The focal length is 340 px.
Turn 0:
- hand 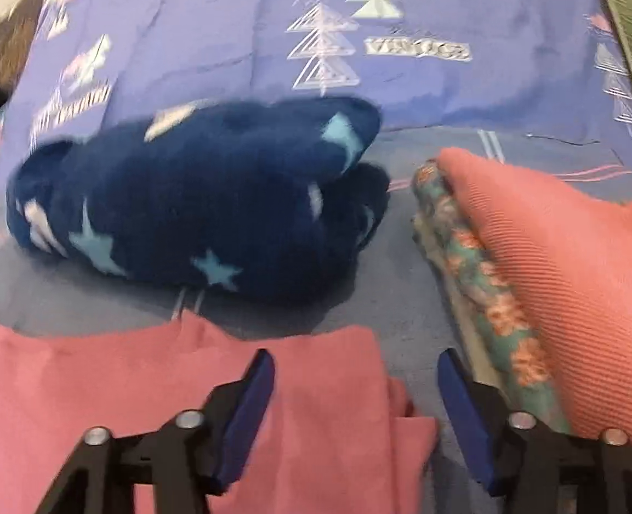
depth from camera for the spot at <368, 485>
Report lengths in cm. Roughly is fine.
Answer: 9 cm, roughly.
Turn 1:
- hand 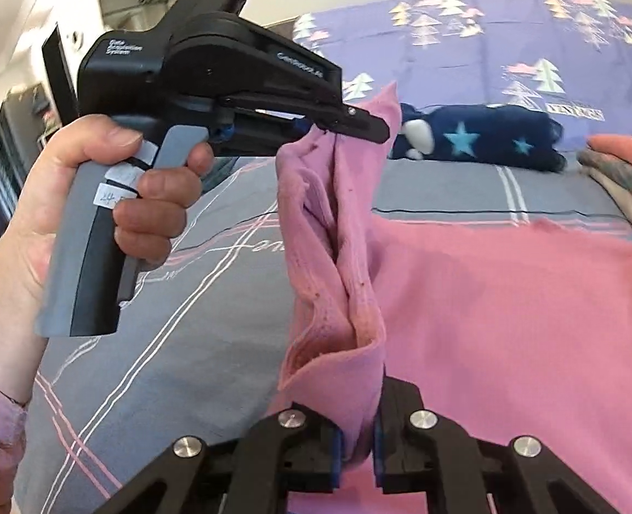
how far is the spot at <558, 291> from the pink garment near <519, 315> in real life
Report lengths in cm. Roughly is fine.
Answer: My estimate is 4 cm.
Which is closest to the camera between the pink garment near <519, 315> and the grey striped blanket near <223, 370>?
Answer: The nearer one is the pink garment.
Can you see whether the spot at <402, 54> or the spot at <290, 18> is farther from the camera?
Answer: Probably the spot at <290, 18>.
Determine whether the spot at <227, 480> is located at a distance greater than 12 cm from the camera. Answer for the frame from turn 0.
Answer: no
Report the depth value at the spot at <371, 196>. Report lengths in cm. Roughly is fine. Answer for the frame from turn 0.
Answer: Estimated at 24 cm.
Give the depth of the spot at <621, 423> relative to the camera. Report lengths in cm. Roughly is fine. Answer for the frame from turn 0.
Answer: Looks like 5 cm.
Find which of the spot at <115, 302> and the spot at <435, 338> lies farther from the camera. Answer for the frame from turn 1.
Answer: The spot at <435, 338> sits farther back.
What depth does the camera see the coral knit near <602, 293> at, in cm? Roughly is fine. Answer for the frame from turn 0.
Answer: The depth is 8 cm.
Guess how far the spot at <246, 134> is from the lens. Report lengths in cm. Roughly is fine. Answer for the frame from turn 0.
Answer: Approximately 14 cm.
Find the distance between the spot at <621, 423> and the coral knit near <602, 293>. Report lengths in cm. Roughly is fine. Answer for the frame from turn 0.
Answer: Roughly 4 cm.
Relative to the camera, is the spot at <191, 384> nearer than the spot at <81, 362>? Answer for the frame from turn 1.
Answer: yes
